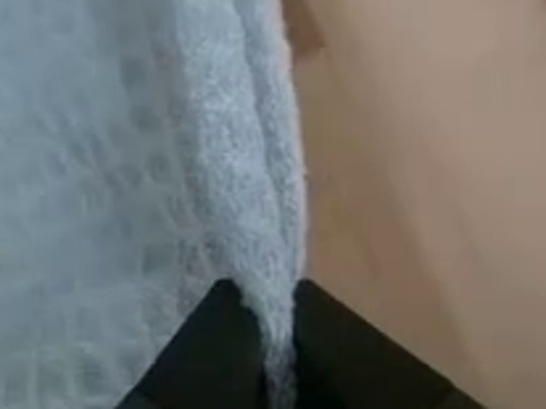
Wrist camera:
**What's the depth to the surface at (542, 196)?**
roughly 11.6 cm

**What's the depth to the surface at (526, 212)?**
roughly 11.7 cm

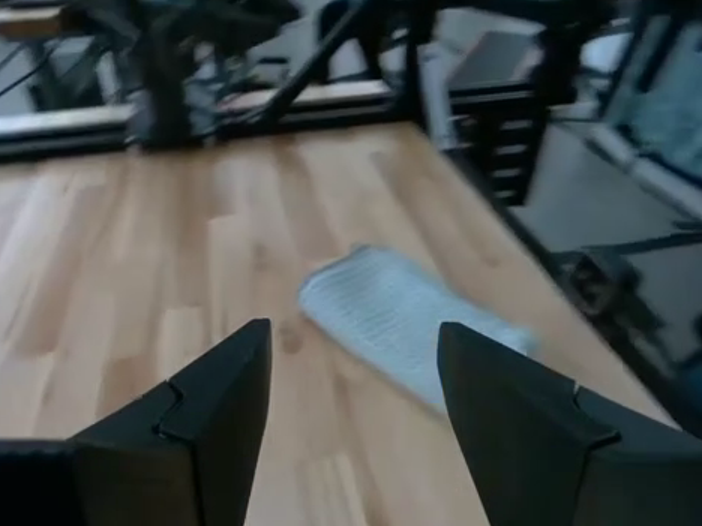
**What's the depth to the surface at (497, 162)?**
roughly 83.4 cm

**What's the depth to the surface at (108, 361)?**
roughly 40.3 cm

